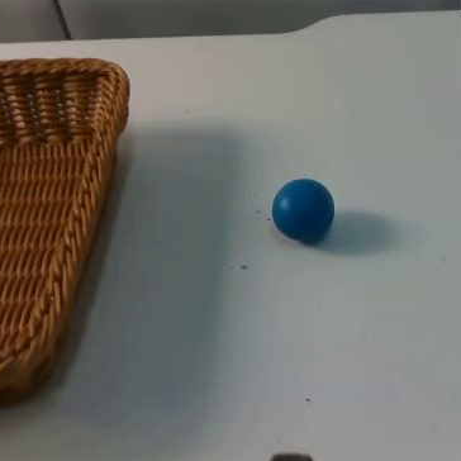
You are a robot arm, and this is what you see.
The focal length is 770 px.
<question>What gripper opening do I need for the ball? No need to be exact.</question>
<answer>Roughly 4 cm</answer>
<question>What's the distance from my viewpoint to the ball? No need to be exact.</question>
<answer>Roughly 50 cm</answer>
